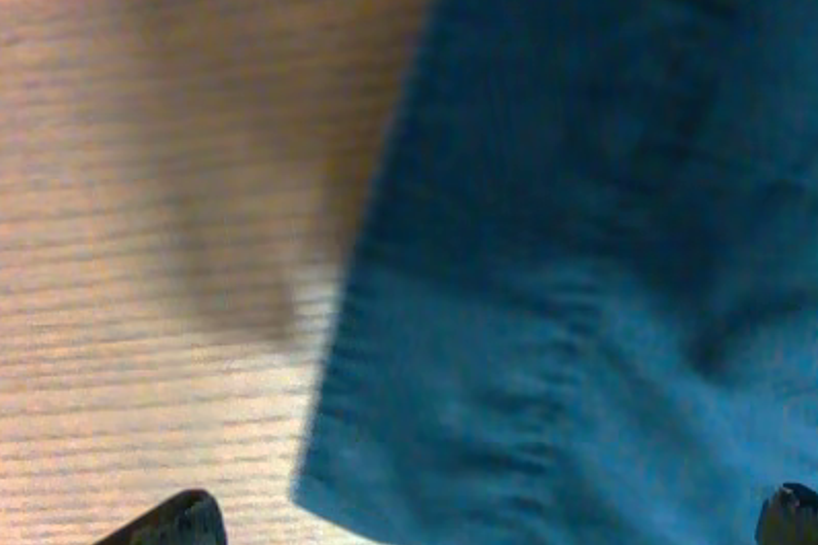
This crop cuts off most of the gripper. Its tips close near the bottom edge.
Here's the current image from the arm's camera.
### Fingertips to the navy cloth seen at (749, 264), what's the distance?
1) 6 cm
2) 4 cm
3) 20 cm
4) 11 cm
1

